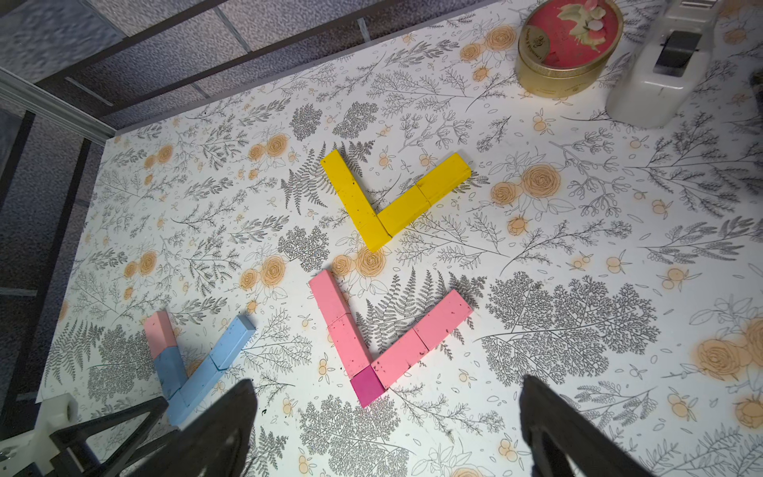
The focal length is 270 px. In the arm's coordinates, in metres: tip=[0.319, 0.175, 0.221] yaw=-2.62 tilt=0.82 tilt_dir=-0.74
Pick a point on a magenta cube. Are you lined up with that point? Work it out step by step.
Magenta cube: pixel (366, 384)
Where the gripper would land if lowered vertically: (447, 353)
Offset right in the image ≈ -0.087 m
Offset up in the image ≈ -0.032 m
Image right, in the arm's axes = (cos(yaw), sin(yaw)) = (cos(-2.62), sin(-2.62)) = (-0.867, -0.498)
Image up, in the arm's axes = (-sin(yaw), cos(yaw)) = (0.498, -0.867)
Move = offset right * image right + offset up * image up = -0.087 * (-0.867, -0.498) + (-0.032) * (0.498, -0.867) = (0.059, 0.071) m
New position = tip + move = (0.319, 0.175) + (0.059, 0.071) = (0.378, 0.246) m
Distance to move = sqrt(0.059^2 + 0.071^2) = 0.092 m
Lined up (within 0.02 m)? 0.092 >= 0.02, so no
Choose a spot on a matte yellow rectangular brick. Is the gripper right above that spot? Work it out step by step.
Matte yellow rectangular brick: pixel (409, 206)
Where the gripper would land if lowered vertically: (447, 353)
Offset right in the image ≈ -0.035 m
Offset up in the image ≈ 0.157 m
Image right, in the arm's axes = (cos(yaw), sin(yaw)) = (cos(-2.62), sin(-2.62)) = (-0.867, -0.498)
Image up, in the arm's axes = (-sin(yaw), cos(yaw)) = (0.498, -0.867)
Move = offset right * image right + offset up * image up = -0.035 * (-0.867, -0.498) + 0.157 * (0.498, -0.867) = (0.109, -0.119) m
New position = tip + move = (0.319, 0.175) + (0.109, -0.119) = (0.428, 0.056) m
Distance to move = sqrt(0.109^2 + (-0.119)^2) = 0.161 m
Lined up (within 0.02 m)? 0.161 >= 0.02, so no
